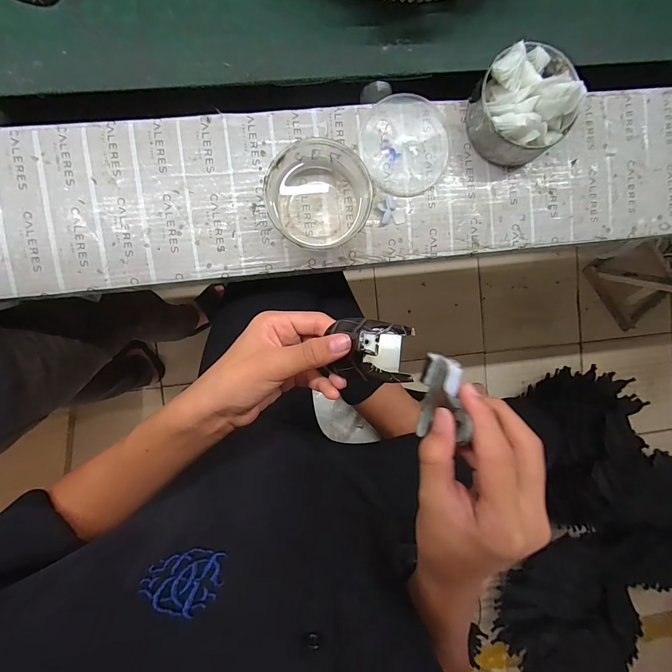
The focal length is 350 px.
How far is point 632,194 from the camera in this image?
486mm

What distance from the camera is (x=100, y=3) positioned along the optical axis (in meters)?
0.43

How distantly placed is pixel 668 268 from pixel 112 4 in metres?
1.56

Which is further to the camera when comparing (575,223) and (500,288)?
(500,288)

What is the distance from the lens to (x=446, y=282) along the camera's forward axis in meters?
1.34

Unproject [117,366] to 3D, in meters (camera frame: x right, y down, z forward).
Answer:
(-0.707, 0.098, 1.141)

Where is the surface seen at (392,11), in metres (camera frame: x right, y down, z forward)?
(0.074, -0.425, 0.462)

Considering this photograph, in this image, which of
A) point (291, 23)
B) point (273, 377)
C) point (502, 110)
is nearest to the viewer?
point (273, 377)

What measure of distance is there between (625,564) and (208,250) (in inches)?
75.92

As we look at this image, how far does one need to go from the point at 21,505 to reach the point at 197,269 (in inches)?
11.08

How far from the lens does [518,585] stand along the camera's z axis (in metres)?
1.37

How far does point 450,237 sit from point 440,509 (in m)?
0.35

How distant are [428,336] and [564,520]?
2.770 feet

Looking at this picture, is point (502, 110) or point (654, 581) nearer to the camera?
point (502, 110)

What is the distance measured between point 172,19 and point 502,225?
0.49 meters

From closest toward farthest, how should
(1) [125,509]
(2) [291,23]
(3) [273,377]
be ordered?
(3) [273,377], (1) [125,509], (2) [291,23]

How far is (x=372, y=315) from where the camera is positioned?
4.431 feet

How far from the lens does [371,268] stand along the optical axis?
4.282 feet

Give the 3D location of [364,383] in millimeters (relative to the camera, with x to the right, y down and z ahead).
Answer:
(47, 79, 585)

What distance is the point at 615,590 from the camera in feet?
4.59

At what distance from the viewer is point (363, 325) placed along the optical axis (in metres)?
0.28

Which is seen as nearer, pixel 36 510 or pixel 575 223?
pixel 36 510

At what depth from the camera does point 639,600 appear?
1.47 m
